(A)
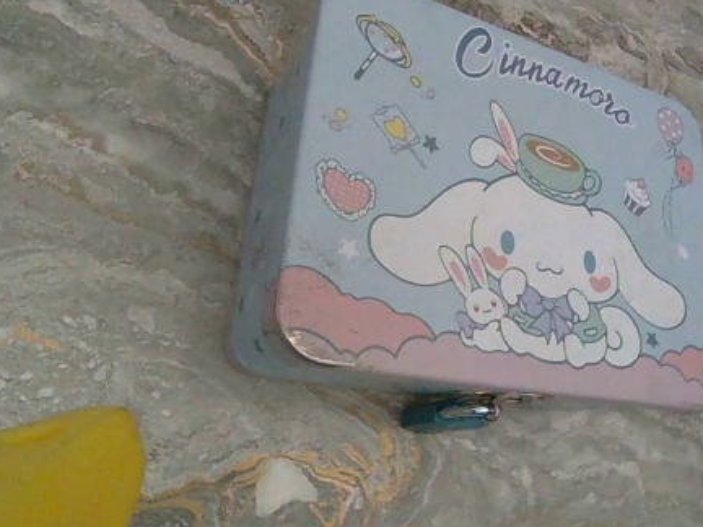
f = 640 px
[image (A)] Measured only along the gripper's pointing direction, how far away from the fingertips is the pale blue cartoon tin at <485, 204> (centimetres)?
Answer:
12.0
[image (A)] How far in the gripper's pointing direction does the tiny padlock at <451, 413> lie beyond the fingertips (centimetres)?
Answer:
10.3
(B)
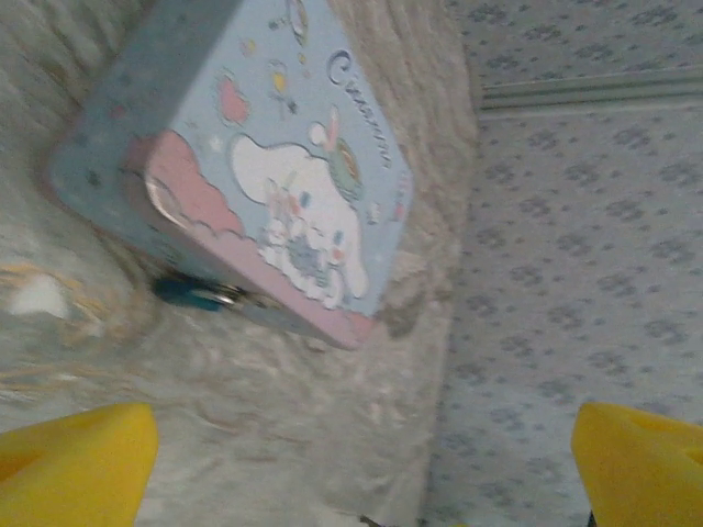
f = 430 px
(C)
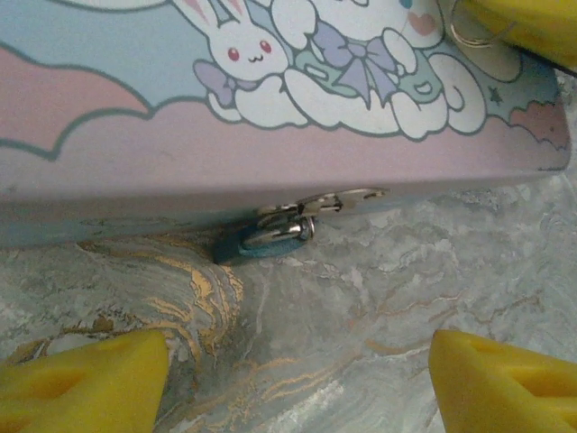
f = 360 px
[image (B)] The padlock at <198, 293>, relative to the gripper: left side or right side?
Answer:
left
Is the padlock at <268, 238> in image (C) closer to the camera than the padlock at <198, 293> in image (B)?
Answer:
yes
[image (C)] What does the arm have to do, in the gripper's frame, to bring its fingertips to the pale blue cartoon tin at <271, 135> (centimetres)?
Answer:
0.5 left / 5.8 up / 1.0 back
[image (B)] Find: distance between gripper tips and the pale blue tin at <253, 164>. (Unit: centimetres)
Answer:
11.2
